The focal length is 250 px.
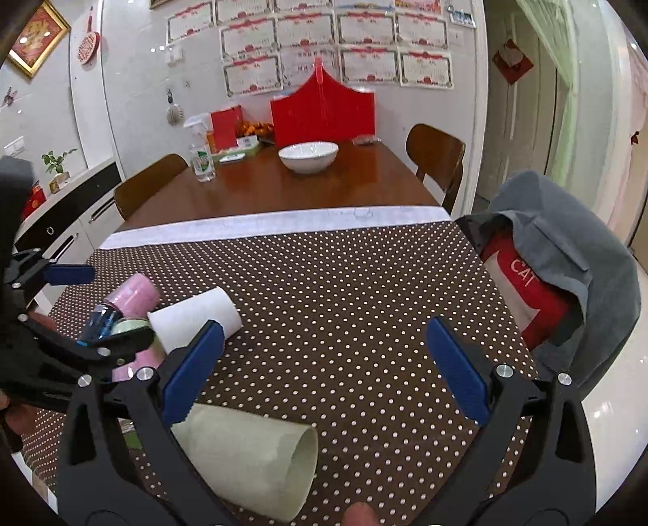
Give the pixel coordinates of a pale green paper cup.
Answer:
[251, 461]

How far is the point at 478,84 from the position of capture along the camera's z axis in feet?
2.972

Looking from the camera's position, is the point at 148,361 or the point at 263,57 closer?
the point at 148,361

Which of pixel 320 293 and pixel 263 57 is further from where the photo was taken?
pixel 263 57

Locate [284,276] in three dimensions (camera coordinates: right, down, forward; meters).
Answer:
(-0.056, 0.036, 0.336)

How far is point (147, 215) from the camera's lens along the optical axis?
562 millimetres

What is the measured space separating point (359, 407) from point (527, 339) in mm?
445

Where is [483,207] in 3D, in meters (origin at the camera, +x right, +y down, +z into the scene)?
(1.433, -0.382, 1.922)

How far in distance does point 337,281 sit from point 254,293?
110 mm

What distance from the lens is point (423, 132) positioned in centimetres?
87.4

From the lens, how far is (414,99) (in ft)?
3.287

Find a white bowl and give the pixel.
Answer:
[308,156]

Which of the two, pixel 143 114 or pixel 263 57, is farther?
pixel 143 114

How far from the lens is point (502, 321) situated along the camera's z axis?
0.236 metres

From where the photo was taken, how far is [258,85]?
37.87 inches

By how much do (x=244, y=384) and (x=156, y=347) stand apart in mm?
100

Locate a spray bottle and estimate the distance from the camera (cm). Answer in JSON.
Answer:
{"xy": [202, 156], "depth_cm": 67.5}

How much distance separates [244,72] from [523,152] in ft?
6.776

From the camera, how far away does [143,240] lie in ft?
1.487

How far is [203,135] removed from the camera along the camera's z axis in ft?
2.182
